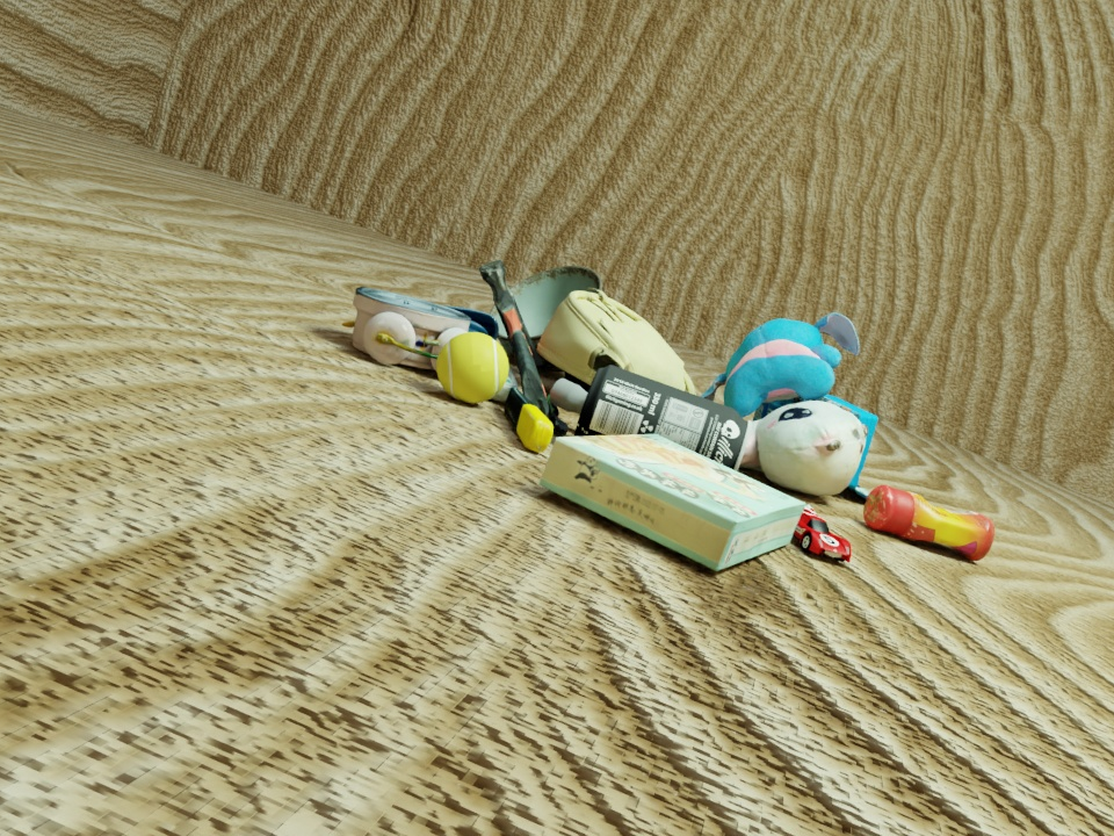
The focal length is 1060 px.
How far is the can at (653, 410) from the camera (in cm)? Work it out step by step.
Edge pixels: (586, 395), (746, 434)
Real span ~ 14.8 cm
Span in pixels = sqrt((746 - 586)**2 + (434 - 395)**2) = 165 px
Depth = focal length * real span / span in pixels = 1060 * 14.8 / 165 = 95.1 cm
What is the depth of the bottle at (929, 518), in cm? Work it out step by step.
Edge pixels: (865, 501), (993, 541)
Real span ~ 14.0 cm
Span in pixels = sqrt((993 - 865)**2 + (541 - 501)**2) = 134 px
Depth = focal length * real span / span in pixels = 1060 * 14.0 / 134 = 110.7 cm
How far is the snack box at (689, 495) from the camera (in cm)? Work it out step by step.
Edge pixels: (554, 441), (784, 547)
Real span ~ 18.9 cm
Span in pixels = sqrt((784 - 554)**2 + (547 - 441)**2) = 253 px
Depth = focal length * real span / span in pixels = 1060 * 18.9 / 253 = 79.2 cm
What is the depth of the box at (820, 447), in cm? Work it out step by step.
Edge pixels: (755, 439), (870, 439)
Real span ~ 14.4 cm
Span in pixels = 870 - 755 = 115 px
Depth = focal length * real span / span in pixels = 1060 * 14.4 / 115 = 132.7 cm
